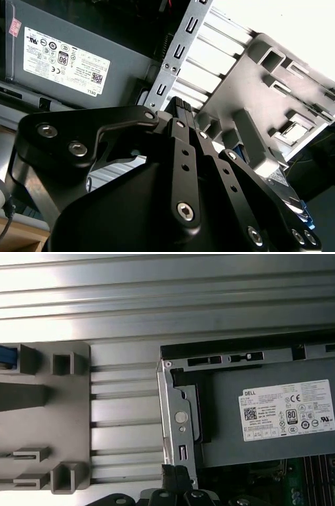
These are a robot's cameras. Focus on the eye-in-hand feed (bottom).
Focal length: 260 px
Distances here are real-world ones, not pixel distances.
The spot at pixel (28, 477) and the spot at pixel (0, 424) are 86 mm apart.
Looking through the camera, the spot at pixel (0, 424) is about 354 mm away.
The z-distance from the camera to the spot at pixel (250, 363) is 212 mm.
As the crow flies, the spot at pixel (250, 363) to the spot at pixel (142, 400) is 195 mm.
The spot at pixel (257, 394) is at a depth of 222 mm.
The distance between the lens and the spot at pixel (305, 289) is 390 mm.
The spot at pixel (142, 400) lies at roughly 373 mm from the camera.
